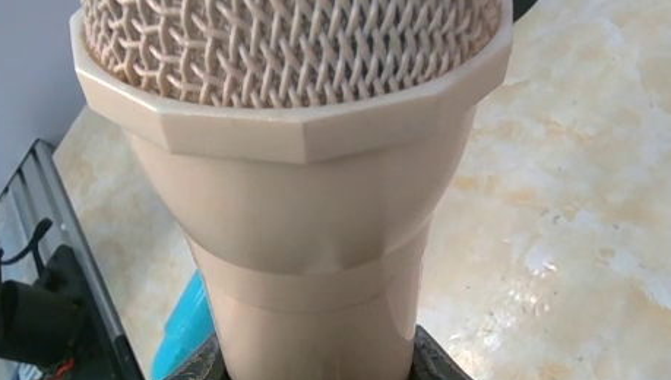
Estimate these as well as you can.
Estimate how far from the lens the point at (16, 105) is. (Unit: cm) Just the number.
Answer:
72.1
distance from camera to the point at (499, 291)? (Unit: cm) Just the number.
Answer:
30.2
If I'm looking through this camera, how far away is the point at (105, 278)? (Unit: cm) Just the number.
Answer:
54.3
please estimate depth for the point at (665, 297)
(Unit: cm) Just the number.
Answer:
25.3
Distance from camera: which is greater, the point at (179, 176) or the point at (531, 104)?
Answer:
point at (531, 104)
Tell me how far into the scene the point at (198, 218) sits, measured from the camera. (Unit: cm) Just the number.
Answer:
8.0
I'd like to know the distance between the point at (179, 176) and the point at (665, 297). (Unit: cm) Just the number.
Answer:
24.0
